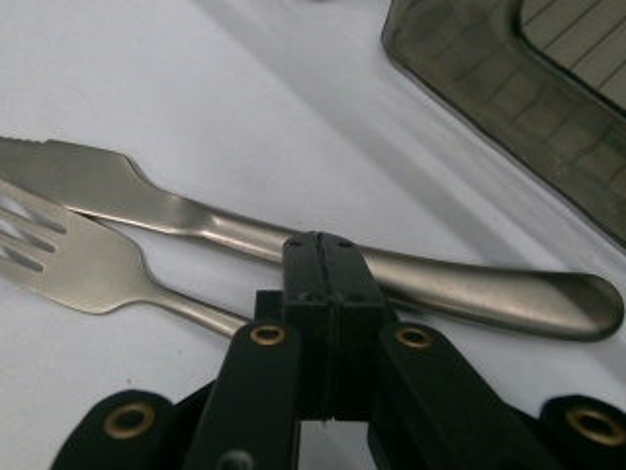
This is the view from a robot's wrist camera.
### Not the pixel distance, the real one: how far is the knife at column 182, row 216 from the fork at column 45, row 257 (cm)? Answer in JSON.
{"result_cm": 3.9}

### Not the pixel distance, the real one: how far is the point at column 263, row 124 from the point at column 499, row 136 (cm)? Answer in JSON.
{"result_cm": 6.9}

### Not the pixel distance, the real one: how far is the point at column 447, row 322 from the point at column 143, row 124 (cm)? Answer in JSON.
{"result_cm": 10.4}

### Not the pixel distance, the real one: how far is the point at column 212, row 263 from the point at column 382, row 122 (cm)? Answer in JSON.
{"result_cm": 6.7}

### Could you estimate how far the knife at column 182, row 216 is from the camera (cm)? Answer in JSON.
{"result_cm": 11.3}

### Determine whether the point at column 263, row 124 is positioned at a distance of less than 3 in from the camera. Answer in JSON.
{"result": false}

